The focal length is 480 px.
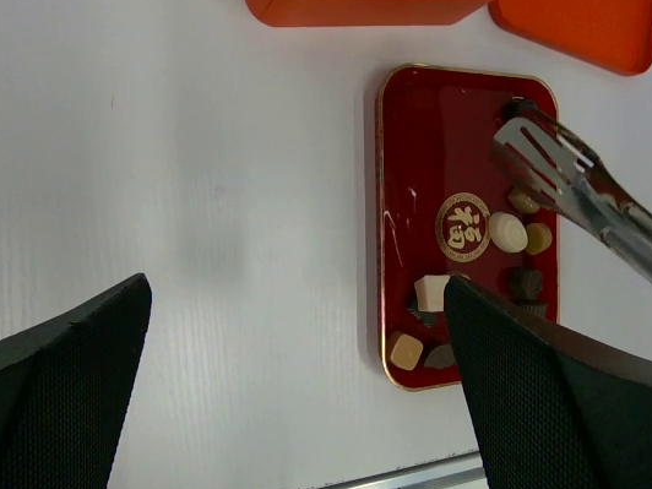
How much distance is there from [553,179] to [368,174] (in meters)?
0.12

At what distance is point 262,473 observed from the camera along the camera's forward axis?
1.109 ft

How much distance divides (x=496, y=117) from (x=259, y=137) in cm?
20.4

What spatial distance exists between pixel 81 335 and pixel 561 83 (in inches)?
17.52

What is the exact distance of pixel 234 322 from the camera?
32.4cm

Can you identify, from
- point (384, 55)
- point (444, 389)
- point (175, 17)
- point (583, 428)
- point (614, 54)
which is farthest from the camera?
point (614, 54)

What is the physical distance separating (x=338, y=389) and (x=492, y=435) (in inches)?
9.81

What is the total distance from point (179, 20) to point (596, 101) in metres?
0.37

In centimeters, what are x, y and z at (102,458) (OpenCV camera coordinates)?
(-5.3, 5.1, 11.3)

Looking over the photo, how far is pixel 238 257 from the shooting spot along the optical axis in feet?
1.06

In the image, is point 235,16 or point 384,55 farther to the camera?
point 384,55

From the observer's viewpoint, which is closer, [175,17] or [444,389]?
[175,17]

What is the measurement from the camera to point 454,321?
145 mm

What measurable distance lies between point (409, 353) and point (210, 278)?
15.8cm

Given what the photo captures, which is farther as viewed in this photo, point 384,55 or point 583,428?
point 384,55

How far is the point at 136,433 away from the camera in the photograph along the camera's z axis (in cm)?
30.4

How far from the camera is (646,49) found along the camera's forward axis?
1.498ft

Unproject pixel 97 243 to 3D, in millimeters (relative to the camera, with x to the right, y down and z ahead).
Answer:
(-140, -1, 289)

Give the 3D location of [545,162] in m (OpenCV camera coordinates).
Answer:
(0.130, -0.049, 0.287)

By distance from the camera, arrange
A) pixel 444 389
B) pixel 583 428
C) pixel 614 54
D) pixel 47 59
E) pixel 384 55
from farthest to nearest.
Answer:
pixel 614 54 → pixel 444 389 → pixel 384 55 → pixel 47 59 → pixel 583 428

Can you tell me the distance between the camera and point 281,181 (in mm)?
332

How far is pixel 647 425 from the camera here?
0.07 m

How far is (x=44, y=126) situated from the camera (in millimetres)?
274
